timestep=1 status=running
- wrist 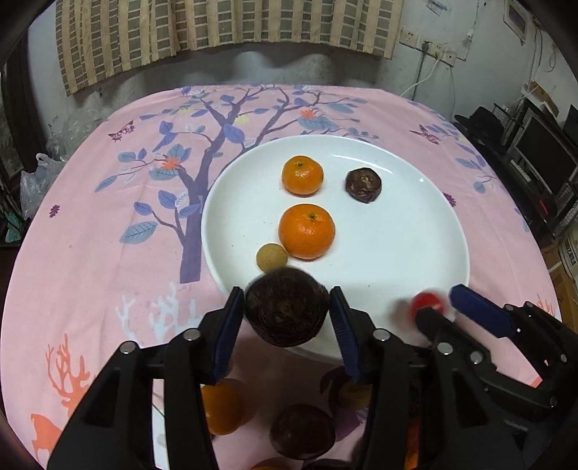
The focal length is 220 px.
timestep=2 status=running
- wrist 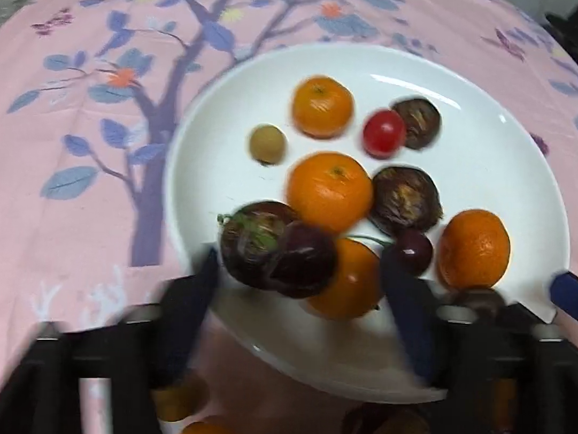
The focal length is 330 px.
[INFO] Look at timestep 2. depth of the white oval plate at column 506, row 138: 223 mm
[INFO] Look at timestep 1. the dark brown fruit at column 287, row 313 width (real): 42 mm
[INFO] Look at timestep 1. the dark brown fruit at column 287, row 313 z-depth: 102 mm
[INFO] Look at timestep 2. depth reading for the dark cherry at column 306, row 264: 122 mm
